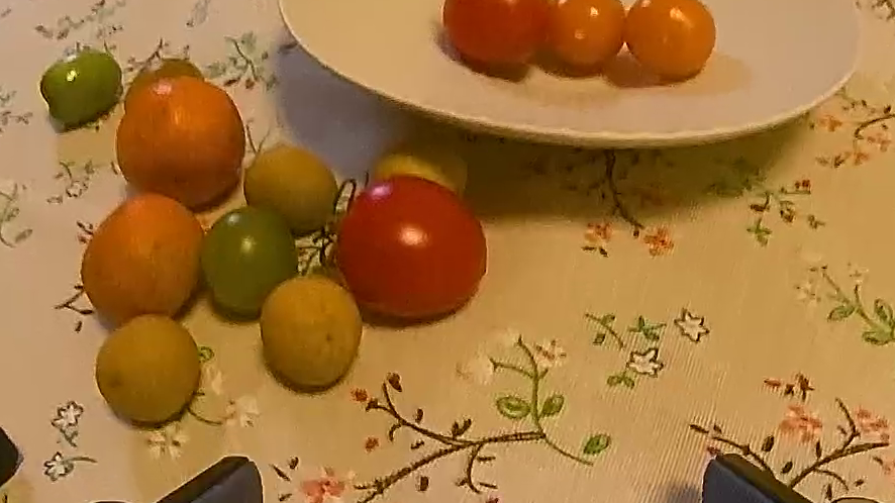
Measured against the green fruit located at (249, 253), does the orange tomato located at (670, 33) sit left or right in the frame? right
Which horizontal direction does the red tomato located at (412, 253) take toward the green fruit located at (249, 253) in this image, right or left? left
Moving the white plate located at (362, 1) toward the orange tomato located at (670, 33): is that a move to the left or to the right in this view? right
